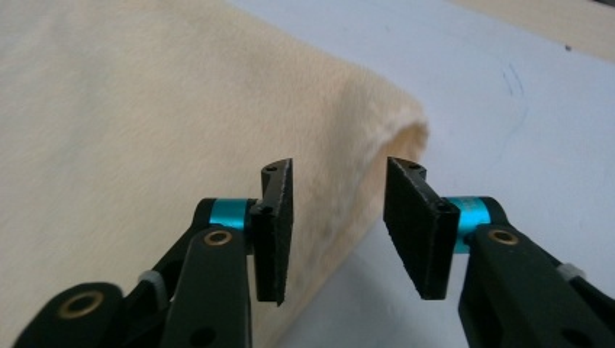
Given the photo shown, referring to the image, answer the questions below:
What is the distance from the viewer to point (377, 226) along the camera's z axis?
0.105 meters

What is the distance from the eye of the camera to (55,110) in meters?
0.166

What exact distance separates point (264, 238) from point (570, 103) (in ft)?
0.510

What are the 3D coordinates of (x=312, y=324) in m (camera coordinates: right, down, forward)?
(0.002, 0.051, 0.107)

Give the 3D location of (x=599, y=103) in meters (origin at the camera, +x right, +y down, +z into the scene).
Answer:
(0.133, -0.032, 0.142)

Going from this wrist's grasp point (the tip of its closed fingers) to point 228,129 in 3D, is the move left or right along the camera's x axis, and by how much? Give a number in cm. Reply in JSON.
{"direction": "left", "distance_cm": 4.6}

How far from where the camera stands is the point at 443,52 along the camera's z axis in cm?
16.6

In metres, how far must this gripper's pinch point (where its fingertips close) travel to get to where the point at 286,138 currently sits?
0.037

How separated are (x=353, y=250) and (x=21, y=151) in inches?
6.55

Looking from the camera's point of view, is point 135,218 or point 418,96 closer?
point 135,218

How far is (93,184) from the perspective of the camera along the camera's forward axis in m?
0.141

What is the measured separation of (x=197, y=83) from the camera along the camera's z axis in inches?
6.61

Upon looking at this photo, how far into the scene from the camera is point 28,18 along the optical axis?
0.686ft

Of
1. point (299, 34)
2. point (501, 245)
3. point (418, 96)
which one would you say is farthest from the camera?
point (299, 34)

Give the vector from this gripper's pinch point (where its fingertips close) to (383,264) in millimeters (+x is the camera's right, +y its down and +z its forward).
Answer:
(19, 27, 2)

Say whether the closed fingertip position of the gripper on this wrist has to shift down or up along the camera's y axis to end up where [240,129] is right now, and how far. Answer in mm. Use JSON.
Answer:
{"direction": "up", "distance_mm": 27}

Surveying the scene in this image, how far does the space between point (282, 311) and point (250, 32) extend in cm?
15.2

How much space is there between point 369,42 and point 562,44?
9.9 centimetres

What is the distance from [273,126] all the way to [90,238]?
90 millimetres

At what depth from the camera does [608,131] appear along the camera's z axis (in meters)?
0.135

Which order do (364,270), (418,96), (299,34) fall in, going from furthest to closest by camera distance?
(299,34) > (418,96) > (364,270)

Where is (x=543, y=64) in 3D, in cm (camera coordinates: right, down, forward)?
(11.8, -5.5, 15.6)

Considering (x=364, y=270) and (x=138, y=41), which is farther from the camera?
(x=138, y=41)

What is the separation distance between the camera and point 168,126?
0.506 feet

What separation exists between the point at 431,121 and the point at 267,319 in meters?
0.108

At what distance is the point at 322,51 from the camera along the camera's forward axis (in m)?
0.165
